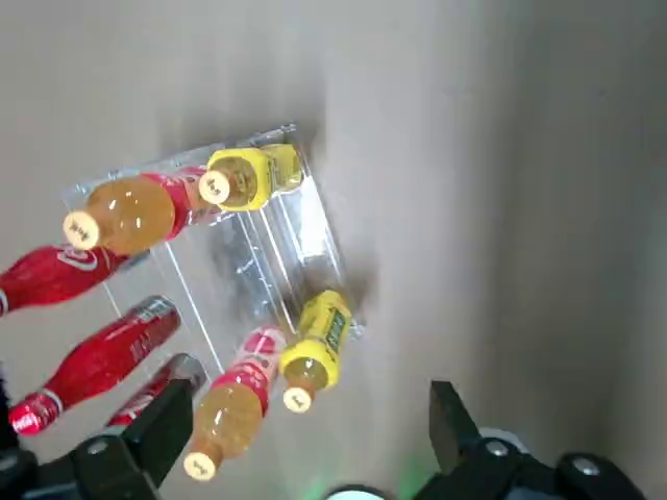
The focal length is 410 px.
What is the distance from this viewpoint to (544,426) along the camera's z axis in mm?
613

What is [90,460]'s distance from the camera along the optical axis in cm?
9.2

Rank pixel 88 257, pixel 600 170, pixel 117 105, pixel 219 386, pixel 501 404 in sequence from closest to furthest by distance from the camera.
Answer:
pixel 88 257 → pixel 219 386 → pixel 600 170 → pixel 117 105 → pixel 501 404

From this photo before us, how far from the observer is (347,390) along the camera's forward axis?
2.120 feet

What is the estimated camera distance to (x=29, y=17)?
21.58 inches

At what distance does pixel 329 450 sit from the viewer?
0.69 m

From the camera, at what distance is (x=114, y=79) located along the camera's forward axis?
1.825 ft

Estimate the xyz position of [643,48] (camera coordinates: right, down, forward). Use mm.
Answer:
(352, -237, 458)

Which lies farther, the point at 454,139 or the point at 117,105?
the point at 117,105

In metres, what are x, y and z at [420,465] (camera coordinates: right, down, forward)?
(0.141, 0.348, 0.667)

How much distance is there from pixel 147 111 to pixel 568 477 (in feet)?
2.04

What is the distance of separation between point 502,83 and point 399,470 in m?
0.61

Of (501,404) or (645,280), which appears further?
(501,404)

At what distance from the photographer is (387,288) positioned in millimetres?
587

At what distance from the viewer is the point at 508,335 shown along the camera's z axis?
0.58m

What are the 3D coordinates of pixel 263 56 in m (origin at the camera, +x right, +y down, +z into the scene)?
(-0.093, -0.258, 0.520)

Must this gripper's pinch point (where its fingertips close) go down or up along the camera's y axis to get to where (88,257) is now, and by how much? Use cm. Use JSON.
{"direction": "up", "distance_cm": 4.9}

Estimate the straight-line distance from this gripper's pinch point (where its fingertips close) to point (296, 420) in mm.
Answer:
571

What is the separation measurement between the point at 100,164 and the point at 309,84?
33.4 cm

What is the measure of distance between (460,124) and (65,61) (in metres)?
0.55

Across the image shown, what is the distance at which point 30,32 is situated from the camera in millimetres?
554

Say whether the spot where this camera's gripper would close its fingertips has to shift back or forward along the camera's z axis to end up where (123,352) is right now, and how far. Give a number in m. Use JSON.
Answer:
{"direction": "forward", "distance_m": 0.225}

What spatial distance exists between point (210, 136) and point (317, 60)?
17.9cm

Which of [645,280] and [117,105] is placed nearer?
[645,280]

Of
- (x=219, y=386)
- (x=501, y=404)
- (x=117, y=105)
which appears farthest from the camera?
(x=501, y=404)

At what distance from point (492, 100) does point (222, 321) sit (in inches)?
19.54

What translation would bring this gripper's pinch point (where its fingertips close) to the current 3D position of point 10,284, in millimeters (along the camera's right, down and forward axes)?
(-243, -28, 154)
